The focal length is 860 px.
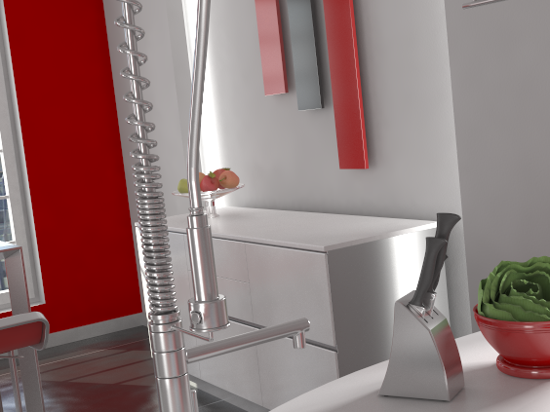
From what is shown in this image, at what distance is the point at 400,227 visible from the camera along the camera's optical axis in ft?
11.8

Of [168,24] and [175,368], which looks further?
[168,24]

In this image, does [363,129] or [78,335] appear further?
[78,335]

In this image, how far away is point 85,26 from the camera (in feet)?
19.2

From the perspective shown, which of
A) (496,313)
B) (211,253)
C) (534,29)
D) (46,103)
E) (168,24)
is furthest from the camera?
(46,103)

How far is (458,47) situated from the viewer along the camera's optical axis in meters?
3.23

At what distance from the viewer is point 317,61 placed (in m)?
4.23

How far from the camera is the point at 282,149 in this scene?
4709 millimetres

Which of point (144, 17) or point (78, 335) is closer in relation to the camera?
point (144, 17)

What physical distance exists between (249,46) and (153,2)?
0.83m

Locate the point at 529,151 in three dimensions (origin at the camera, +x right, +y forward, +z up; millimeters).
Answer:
(879, 3025, 189)

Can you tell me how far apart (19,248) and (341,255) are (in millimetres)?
1256

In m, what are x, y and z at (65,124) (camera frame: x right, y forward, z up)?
(-1.42, 5.81, 0.55)

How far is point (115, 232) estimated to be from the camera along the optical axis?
19.8 ft

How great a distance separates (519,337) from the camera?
156 centimetres

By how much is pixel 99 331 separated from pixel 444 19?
11.4 feet

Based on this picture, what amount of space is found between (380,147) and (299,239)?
2.34ft

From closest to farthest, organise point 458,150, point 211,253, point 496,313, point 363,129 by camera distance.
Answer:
point 211,253 < point 496,313 < point 458,150 < point 363,129

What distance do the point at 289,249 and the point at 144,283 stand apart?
5.11ft

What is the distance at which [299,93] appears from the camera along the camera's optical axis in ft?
14.4

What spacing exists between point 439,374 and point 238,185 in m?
3.26

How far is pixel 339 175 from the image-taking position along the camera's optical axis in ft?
14.1

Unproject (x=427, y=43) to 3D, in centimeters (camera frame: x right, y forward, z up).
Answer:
(64, 366, 68)
